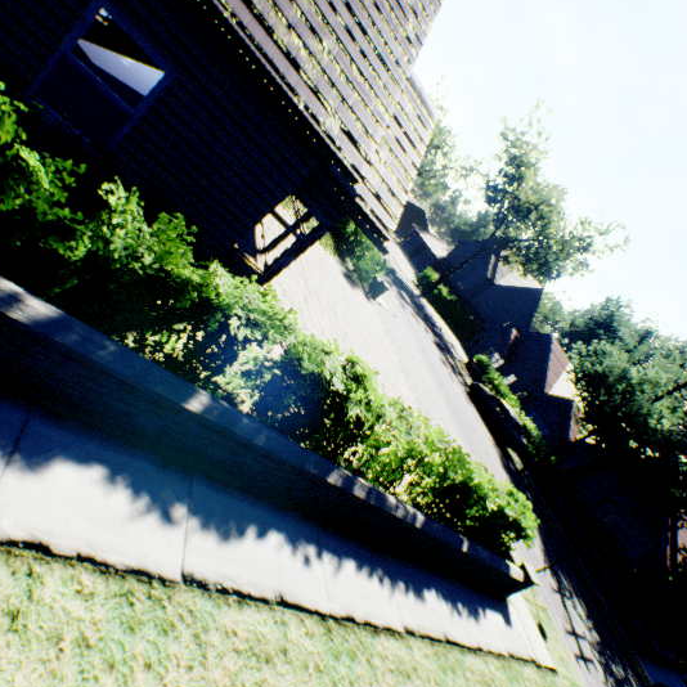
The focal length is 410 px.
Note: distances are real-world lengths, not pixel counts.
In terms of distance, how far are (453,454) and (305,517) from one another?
335cm

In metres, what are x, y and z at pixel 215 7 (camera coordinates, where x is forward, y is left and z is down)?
(4.35, 1.43, -3.76)

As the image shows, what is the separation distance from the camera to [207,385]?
17.5 ft

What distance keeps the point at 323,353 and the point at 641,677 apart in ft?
70.7

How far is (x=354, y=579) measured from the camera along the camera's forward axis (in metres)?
6.14

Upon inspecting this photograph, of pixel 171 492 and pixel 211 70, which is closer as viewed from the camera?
pixel 171 492

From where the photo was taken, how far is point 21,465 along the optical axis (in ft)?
11.1

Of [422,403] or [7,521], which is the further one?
[422,403]

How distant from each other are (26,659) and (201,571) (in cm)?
159

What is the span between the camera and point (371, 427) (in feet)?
20.6

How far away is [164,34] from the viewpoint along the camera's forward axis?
15.1 feet

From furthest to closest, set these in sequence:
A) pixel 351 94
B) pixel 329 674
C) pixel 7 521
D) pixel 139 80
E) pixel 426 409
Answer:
1. pixel 426 409
2. pixel 139 80
3. pixel 351 94
4. pixel 329 674
5. pixel 7 521

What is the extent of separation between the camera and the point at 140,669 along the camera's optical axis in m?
3.29

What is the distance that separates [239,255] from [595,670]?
1618 cm

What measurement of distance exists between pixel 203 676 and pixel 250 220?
546cm

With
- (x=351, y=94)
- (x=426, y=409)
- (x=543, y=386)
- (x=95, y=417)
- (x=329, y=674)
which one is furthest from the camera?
(x=543, y=386)

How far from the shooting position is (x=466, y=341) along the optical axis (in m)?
50.8

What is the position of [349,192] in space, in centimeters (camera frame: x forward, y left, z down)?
(588, -8, -221)

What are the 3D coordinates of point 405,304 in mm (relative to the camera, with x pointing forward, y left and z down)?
(29168, -4386, -2854)

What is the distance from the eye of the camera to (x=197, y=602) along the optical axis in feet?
13.0

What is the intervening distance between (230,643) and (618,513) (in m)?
35.0

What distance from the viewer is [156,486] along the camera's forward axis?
4.31 m

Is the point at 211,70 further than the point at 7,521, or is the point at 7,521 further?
the point at 211,70
